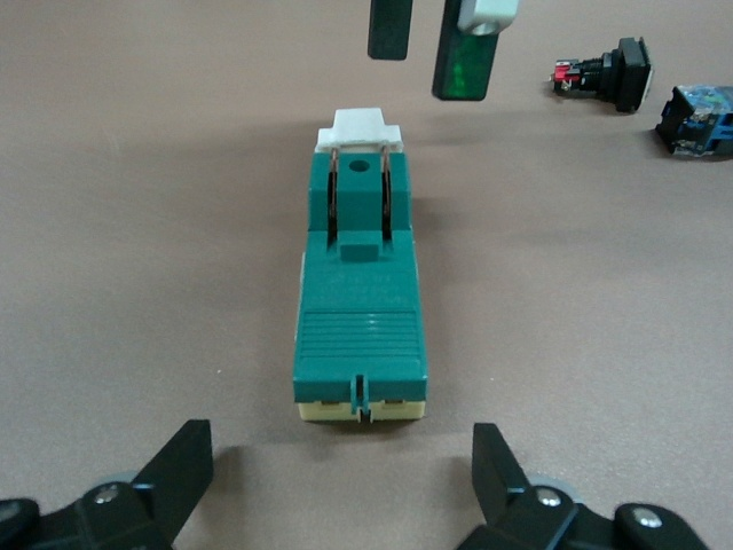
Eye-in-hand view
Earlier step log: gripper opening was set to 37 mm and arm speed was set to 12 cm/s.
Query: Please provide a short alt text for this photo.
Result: A teal electrical switch lies on a plain surface between black gripper fingers, with other components nearby.
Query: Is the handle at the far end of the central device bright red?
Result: No, it is white.
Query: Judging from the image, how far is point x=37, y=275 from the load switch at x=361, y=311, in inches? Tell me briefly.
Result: The direct distance between point x=37, y=275 and the load switch at x=361, y=311 works out to 6.4in.
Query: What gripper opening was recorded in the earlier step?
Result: 37 mm.
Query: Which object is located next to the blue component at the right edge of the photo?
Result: A black component with a red part.
